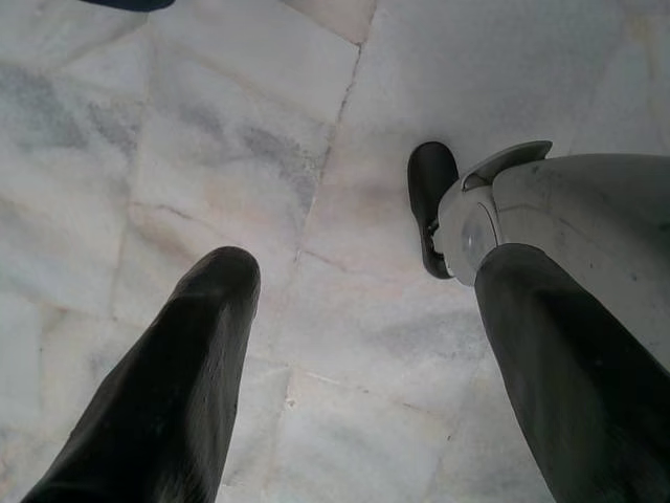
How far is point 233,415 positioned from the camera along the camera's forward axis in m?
0.086

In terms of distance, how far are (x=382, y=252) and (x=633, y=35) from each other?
1.382ft

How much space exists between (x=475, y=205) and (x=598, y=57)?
1.338 ft

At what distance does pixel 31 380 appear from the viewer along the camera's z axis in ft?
2.285

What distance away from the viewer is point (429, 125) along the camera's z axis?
1.860ft

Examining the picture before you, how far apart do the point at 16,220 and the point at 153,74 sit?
12.54 inches

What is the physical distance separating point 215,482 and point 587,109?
63.6 cm

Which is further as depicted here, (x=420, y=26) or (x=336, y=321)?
(x=336, y=321)

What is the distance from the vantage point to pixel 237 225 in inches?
24.17

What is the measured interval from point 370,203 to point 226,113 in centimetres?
23.5

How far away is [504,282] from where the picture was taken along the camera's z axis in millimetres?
89

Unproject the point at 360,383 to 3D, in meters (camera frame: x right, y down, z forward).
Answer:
(0.034, 0.199, 0.651)

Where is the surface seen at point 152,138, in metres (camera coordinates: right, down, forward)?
(-0.266, -0.164, 0.597)

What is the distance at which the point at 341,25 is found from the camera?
540 mm

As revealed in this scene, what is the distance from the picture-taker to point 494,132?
563 mm

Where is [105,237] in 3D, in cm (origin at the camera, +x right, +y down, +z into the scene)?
(-35.4, -2.5, 63.4)

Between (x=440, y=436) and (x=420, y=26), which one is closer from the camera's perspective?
(x=420, y=26)

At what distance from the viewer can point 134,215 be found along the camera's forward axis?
0.623 metres

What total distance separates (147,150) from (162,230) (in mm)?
116

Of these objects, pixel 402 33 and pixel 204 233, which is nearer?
pixel 402 33

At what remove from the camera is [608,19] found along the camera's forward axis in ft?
1.742
